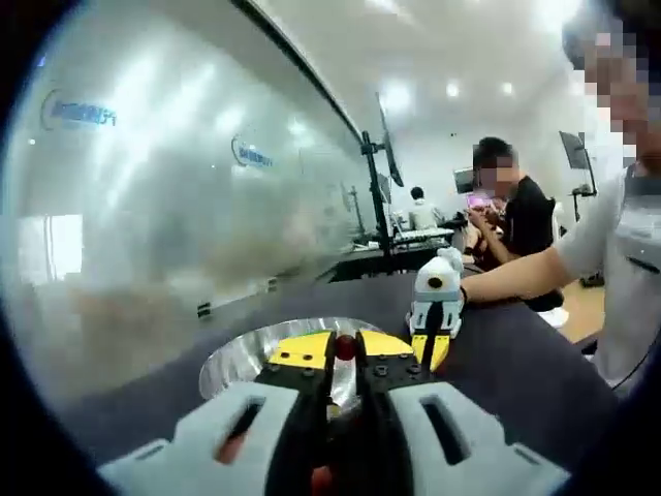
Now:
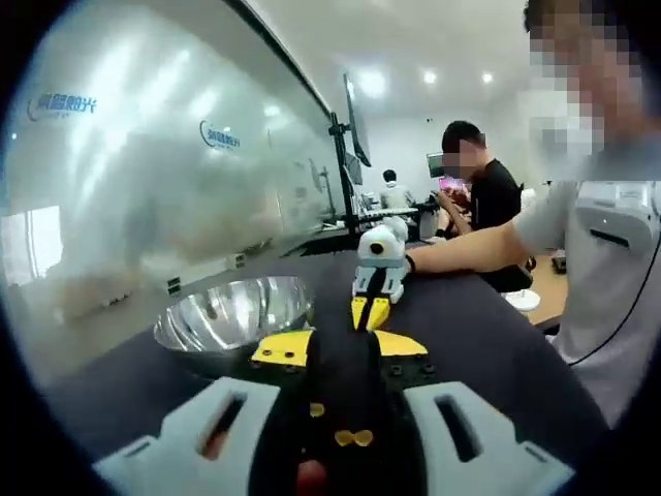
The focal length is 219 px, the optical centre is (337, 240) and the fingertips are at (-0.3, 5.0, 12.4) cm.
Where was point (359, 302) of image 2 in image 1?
[420, 340]
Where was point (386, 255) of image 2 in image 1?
[444, 289]
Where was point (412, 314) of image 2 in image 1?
[468, 347]
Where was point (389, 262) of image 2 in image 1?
[446, 296]
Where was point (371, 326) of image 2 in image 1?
[434, 365]
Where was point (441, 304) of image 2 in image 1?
[495, 335]
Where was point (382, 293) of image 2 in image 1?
[442, 330]
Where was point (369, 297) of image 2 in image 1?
[429, 334]
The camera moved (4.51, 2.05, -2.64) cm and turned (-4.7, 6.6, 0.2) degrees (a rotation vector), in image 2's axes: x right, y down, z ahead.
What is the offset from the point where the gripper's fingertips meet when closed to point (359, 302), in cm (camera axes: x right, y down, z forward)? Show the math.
In image 1: (420, 340)
Lens distortion: too large to triangulate
Depth ~ 33.3 cm
Right of the camera ~ 3.6 cm
Down from the camera ~ 9.6 cm
From the fingertips = (right, down, depth) - fingertips = (3.6, 9.6, 33.3) - (-0.3, 5.0, 12.4) = (3.9, 4.6, 20.9) cm
Would closing now pinch that exact spot? no
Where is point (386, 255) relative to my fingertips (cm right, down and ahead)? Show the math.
In image 1: (444, 289)
Lens distortion: too large to triangulate
Depth ~ 36.2 cm
Right of the camera ~ 8.4 cm
Down from the camera ~ 2.5 cm
From the fingertips = (right, down, depth) - fingertips = (8.4, 2.5, 36.2) - (-0.3, 5.0, 12.4) = (8.7, -2.5, 23.8) cm
Would closing now pinch that exact spot? no
